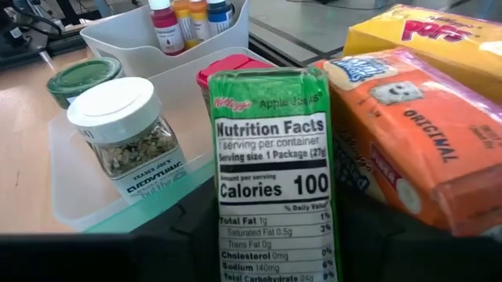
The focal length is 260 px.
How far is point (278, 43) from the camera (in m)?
2.482
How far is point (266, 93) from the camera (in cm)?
7.6
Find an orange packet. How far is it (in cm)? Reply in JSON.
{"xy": [417, 128], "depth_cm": 6.5}
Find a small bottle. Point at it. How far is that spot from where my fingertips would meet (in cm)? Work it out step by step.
Where the fingertips would meet: pixel (274, 182), depth ≈ 10.9 cm
Small bottle: pixel (168, 30), depth ≈ 35.9 cm
Ahead = object depth - fingertip depth = 35.9 - 10.9 = 25.0 cm
Right of the fingertips ≈ -12.6 cm
Down from the fingertips ≈ -17.2 cm
Straight-line distance = sqrt(ahead^2 + right^2 + down^2) = sqrt(25.0^2 + (-12.6)^2 + (-17.2)^2) = 32.9 cm
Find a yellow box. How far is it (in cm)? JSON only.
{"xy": [456, 41], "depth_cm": 9.8}
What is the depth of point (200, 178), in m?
0.145
